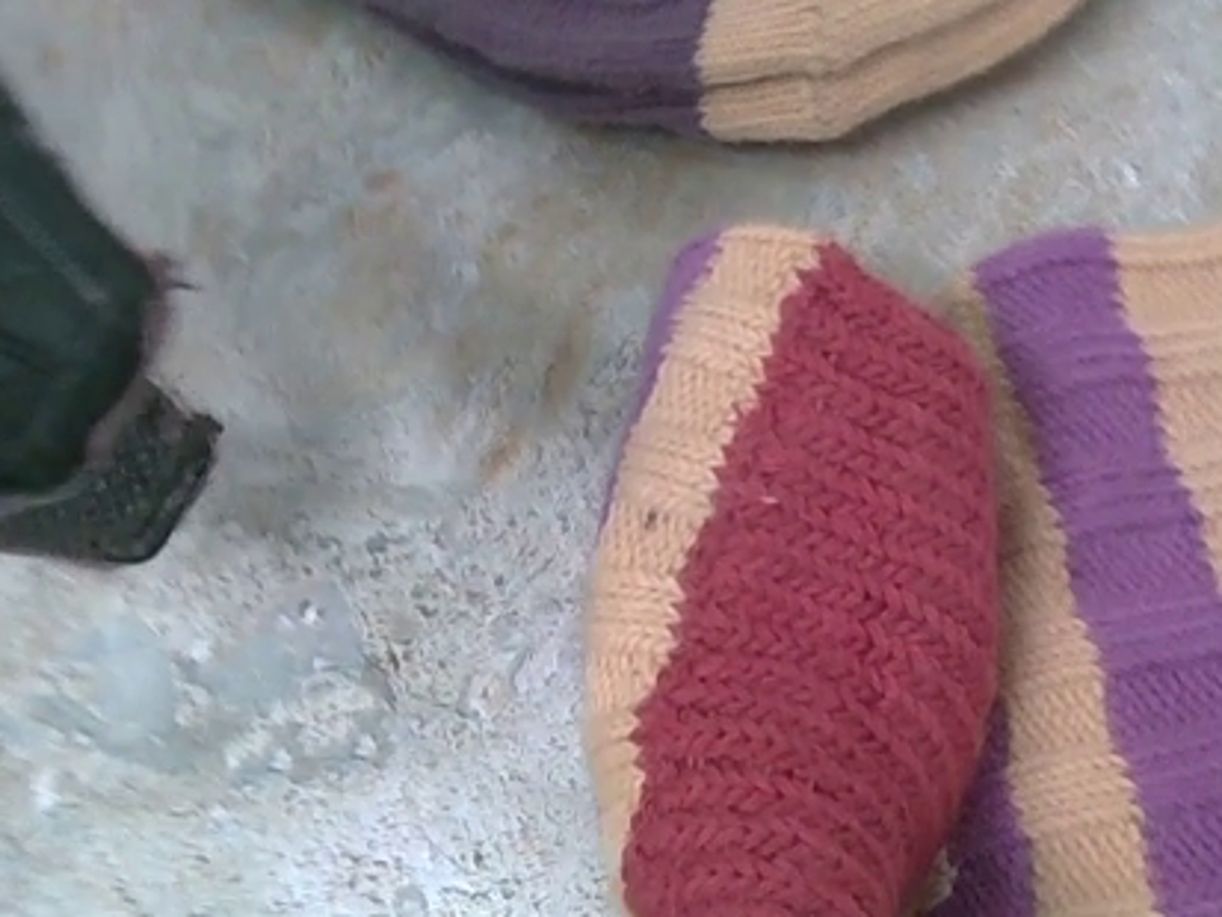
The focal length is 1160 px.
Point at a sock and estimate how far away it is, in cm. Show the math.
Pixel: (794, 566)
Edges: (590, 726), (964, 788)
Size in pixels = √((964 - 590)² + (788 - 726)²) = 379 px
True size ≈ 2.9 cm
Distance from the camera = focal length × true size / size in pixels = 1160 × 2.9 / 379 = 8.9 cm
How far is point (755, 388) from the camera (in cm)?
9.3
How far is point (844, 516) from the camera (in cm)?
8.9
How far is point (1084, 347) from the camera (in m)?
0.111
